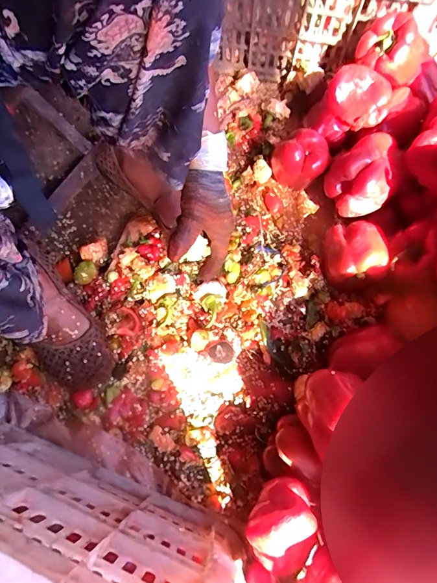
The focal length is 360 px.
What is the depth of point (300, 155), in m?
0.557
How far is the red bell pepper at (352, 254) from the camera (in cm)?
53.6
